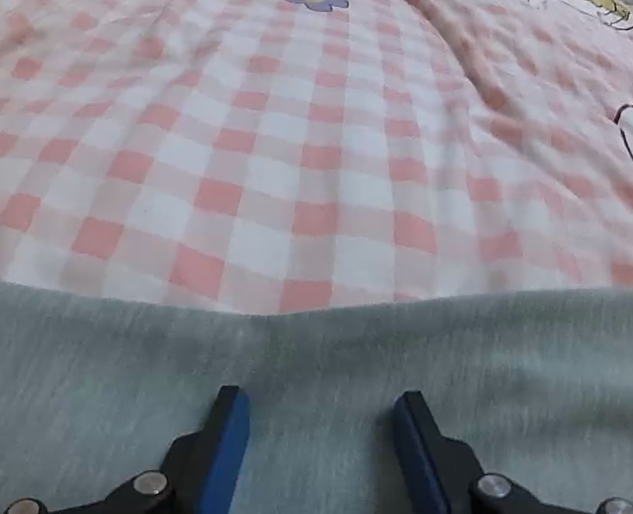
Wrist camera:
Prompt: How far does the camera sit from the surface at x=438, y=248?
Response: about 15.4 centimetres

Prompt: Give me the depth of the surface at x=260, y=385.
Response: about 10.6 centimetres

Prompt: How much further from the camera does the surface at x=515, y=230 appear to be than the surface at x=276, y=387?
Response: about 5.8 centimetres

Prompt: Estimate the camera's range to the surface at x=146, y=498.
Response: about 6.7 centimetres

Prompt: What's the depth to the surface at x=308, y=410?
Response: about 10.4 centimetres

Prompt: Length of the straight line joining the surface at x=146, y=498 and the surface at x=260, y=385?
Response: about 4.5 centimetres

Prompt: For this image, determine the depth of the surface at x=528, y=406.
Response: about 10.8 centimetres

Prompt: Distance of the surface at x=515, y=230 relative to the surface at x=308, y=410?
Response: about 11.4 centimetres

